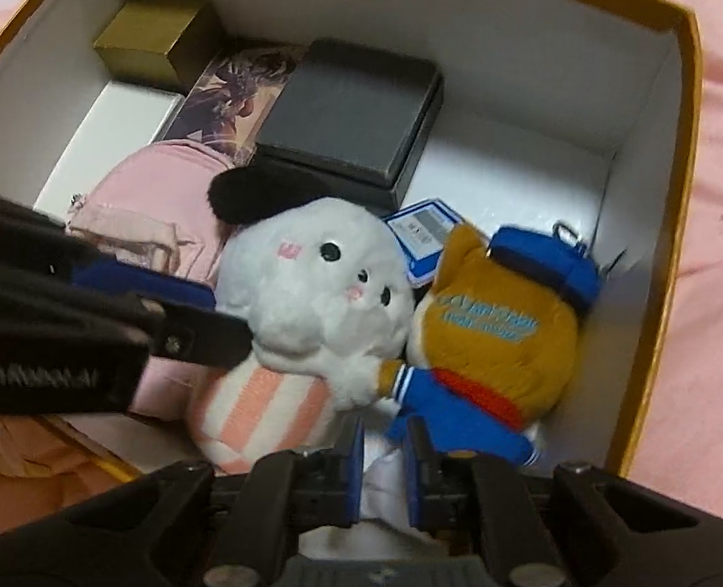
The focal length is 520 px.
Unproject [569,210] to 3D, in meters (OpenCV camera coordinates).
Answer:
(0.103, -0.042, 0.243)

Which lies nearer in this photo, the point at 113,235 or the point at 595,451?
the point at 595,451

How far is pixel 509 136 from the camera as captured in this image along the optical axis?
0.259 metres

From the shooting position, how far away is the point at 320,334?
17.2 centimetres

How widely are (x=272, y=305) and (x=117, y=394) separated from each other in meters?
0.069

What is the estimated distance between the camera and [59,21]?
8.65 inches

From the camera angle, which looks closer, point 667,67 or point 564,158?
point 667,67

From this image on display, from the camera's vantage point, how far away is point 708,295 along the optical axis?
0.198 m

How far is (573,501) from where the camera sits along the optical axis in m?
0.074

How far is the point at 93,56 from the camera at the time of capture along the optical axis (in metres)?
0.255

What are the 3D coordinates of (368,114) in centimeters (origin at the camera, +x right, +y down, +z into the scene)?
(0.3, -8.5, 23.7)

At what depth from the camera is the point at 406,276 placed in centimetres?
19.5

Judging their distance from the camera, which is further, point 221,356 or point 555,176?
point 555,176

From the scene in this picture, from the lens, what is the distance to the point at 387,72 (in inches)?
9.59

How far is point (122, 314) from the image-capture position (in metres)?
0.121

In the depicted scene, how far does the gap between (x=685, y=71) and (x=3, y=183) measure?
31.6 cm

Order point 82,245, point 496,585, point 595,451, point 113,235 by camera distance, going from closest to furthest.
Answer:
1. point 496,585
2. point 595,451
3. point 82,245
4. point 113,235

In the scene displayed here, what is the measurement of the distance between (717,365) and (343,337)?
0.482 feet

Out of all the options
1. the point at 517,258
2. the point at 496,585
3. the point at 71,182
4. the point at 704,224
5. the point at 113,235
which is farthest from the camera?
the point at 71,182

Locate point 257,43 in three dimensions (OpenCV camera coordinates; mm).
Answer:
(-62, -146, 275)

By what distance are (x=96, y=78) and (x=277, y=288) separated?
20.6cm

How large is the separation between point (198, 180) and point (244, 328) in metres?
0.083

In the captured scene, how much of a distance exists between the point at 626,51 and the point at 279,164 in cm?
16.8
